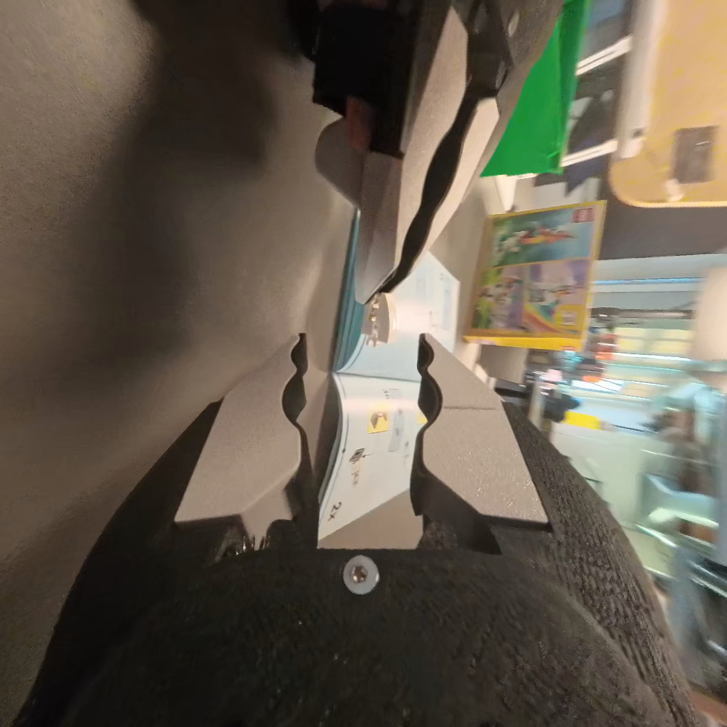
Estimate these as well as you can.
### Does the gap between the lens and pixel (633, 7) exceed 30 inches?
no

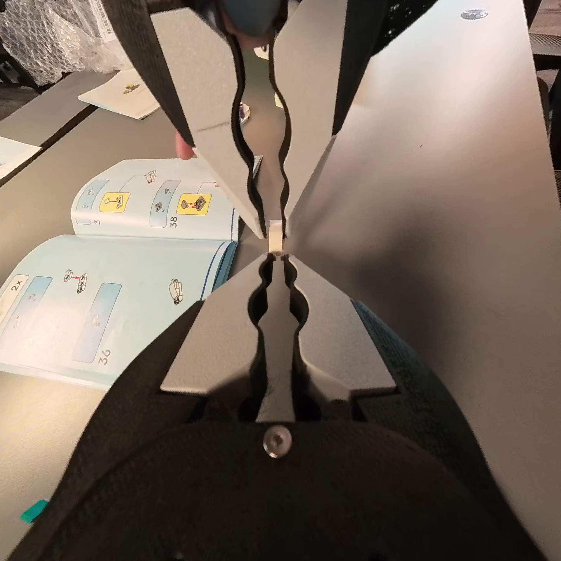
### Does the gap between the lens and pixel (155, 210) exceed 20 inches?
no

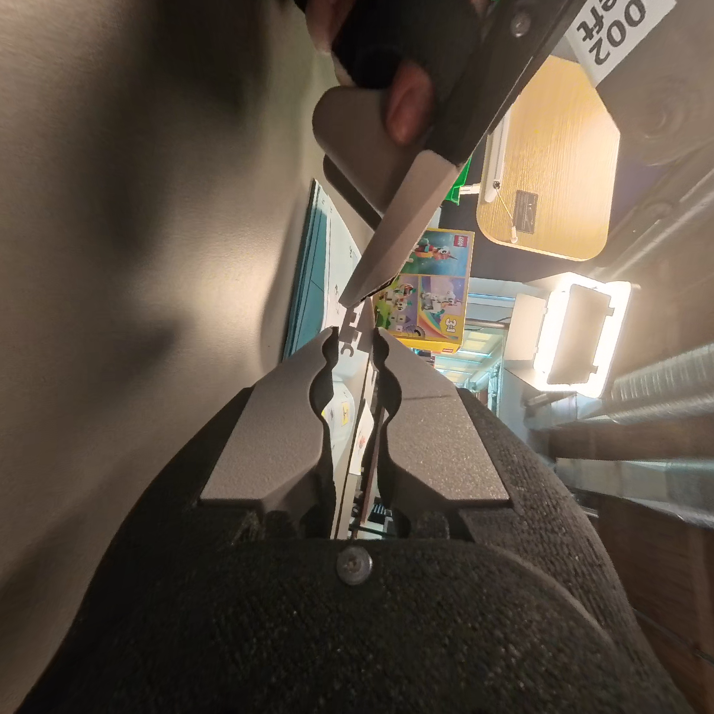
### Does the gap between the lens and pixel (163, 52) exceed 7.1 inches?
no

